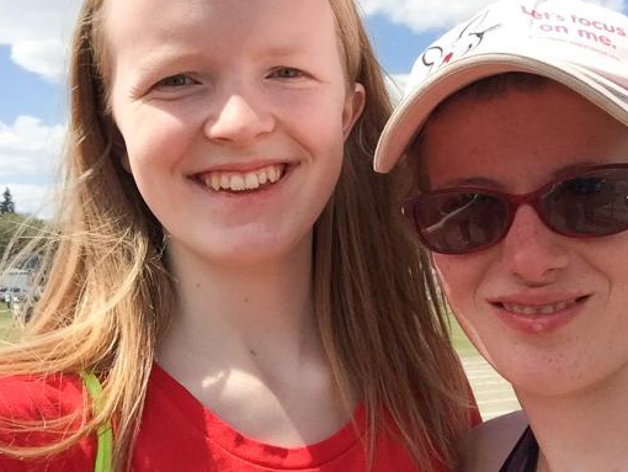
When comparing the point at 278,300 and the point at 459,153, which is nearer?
the point at 459,153

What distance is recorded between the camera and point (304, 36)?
161cm

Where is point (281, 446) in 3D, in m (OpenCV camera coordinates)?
(-0.06, 0.42, 1.54)

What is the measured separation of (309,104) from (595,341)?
0.74 meters

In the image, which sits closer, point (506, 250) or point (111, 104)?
point (506, 250)

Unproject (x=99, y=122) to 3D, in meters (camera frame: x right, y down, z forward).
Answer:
(-0.49, -0.26, 1.81)

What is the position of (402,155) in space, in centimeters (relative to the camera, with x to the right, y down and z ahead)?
(19, -17, 161)

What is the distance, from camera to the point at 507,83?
4.63ft

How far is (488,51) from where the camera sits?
132cm

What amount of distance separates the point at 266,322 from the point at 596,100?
34.3 inches

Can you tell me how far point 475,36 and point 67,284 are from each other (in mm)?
1024

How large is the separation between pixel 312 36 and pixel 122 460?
0.91 meters

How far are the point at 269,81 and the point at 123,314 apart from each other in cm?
56

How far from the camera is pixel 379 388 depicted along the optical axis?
1772 millimetres

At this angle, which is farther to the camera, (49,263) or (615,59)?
(49,263)

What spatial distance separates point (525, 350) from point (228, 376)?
0.61 m

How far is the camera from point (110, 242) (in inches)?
69.6

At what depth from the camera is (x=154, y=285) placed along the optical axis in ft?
5.70

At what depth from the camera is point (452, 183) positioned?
1.51 m

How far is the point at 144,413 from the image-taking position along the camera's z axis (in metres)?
1.49

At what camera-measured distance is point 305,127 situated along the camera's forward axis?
159 cm
